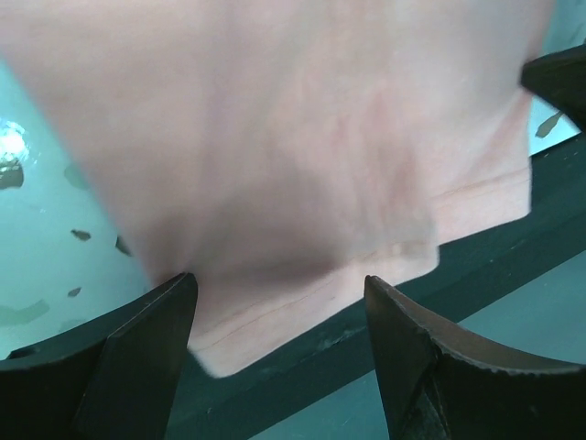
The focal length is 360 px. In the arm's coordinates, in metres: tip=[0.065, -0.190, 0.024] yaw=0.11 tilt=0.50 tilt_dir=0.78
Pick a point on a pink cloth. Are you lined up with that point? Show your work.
Pink cloth: at (284, 150)
Going straight down, the gripper lands at: (270, 267)
Error right in the picture ≈ 0.010 m
Error up in the picture ≈ 0.050 m
Picture right, in the arm's axes = (cos(yaw), sin(yaw)) = (cos(0.11), sin(0.11)) = (0.994, 0.110)
Picture up, in the arm's axes = (-sin(yaw), cos(yaw)) = (-0.110, 0.994)
Move = error right × picture right + error up × picture up = 0.010 × (0.994, 0.110) + 0.050 × (-0.110, 0.994) = (0.004, 0.051) m
Target = tip + move = (0.065, -0.190) + (0.004, 0.051) = (0.069, -0.139) m
Distance to move = √(0.004² + 0.051²) = 0.051 m
Lined up (within 0.02 m)? 0.051 ≥ 0.02, so no
